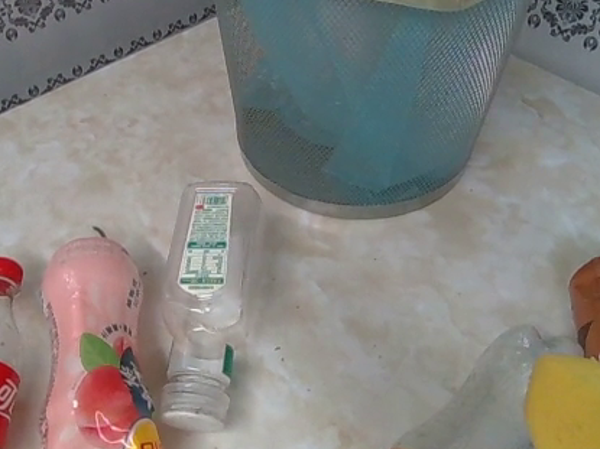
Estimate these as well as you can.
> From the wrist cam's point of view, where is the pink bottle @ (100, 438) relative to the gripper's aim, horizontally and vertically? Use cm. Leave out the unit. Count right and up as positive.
-7.3, -17.7
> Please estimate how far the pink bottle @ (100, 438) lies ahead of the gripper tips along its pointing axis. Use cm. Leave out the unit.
13.2
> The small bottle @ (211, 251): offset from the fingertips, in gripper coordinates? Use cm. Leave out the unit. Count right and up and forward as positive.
-2.0, -13.9, 24.6
